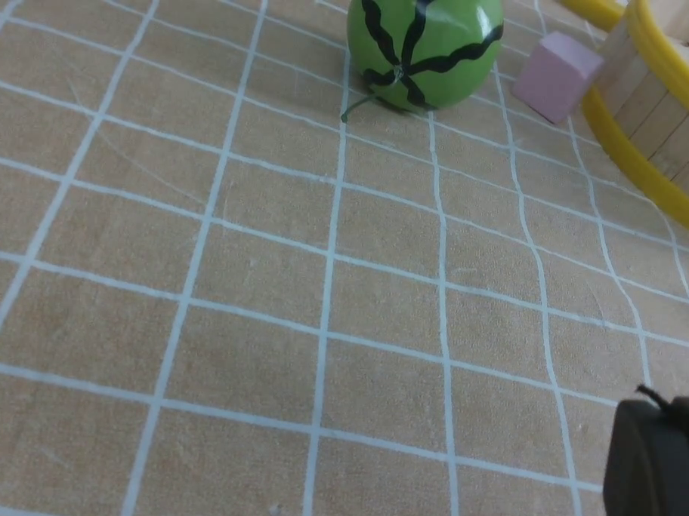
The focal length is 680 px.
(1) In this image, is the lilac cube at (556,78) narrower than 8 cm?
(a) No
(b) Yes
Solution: (b)
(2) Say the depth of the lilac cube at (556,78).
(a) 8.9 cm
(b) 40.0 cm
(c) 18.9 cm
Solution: (b)
